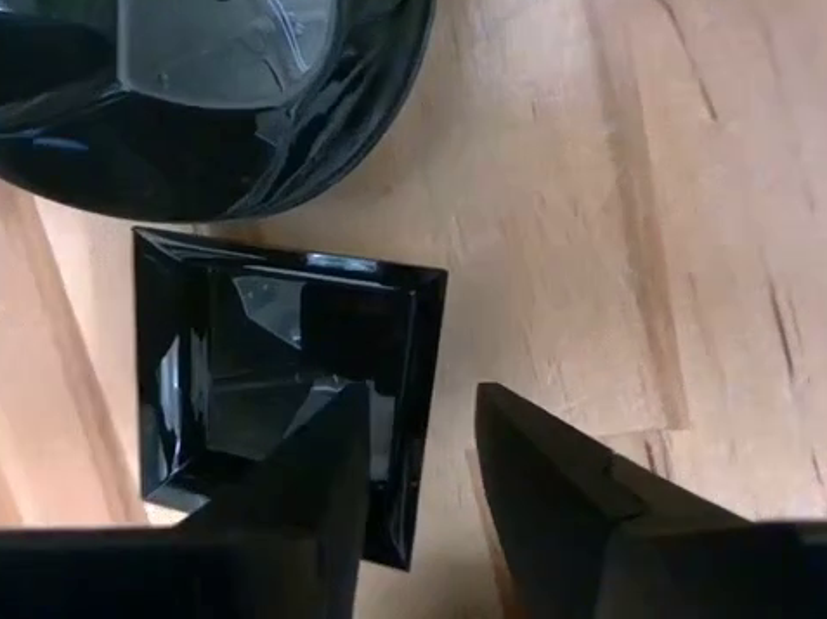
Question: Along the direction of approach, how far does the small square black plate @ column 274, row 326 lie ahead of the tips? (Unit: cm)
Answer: The small square black plate @ column 274, row 326 is 1.5 cm ahead.

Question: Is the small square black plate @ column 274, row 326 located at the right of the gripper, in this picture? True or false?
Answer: false

